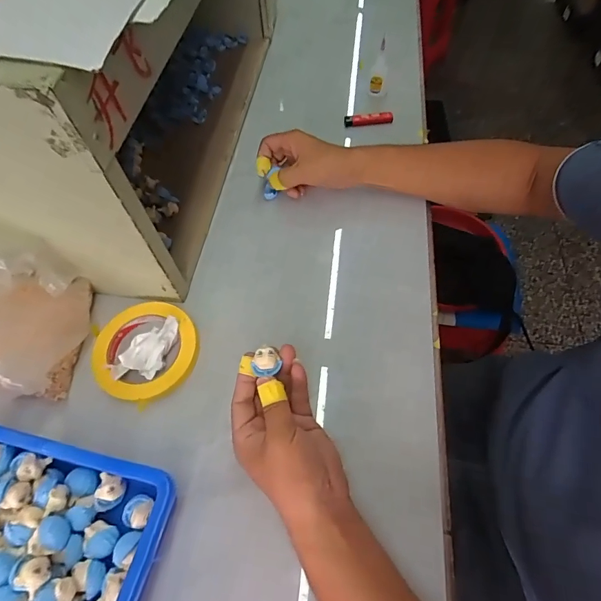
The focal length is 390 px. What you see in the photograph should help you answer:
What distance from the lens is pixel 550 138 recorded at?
5.168 ft

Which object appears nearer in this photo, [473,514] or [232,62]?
[473,514]

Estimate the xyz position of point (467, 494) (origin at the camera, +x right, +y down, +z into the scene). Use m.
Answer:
(0.197, 0.226, 0.469)

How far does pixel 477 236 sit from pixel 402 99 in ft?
1.056

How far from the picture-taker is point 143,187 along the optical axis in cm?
52.7

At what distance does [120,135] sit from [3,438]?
282 millimetres

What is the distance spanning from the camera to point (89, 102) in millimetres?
272

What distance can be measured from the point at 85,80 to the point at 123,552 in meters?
0.369

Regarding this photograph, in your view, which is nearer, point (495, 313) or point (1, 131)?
point (1, 131)

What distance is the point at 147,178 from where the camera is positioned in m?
0.534

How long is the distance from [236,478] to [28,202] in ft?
1.042

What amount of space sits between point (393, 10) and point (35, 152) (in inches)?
34.80

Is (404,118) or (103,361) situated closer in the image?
(103,361)

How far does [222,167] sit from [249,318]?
0.253 m

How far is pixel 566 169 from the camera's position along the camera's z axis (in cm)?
39.2

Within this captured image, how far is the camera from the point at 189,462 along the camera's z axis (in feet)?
1.308

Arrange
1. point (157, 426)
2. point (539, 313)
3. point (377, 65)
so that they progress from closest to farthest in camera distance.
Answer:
point (157, 426)
point (377, 65)
point (539, 313)

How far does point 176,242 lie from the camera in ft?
1.658

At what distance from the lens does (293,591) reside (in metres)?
0.349

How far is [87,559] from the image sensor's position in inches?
13.80

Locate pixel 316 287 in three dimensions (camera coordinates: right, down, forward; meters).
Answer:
(0.021, -0.019, 0.483)

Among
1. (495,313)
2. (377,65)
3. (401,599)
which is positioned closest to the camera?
(401,599)

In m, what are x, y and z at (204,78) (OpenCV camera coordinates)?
(-0.162, -0.378, 0.646)
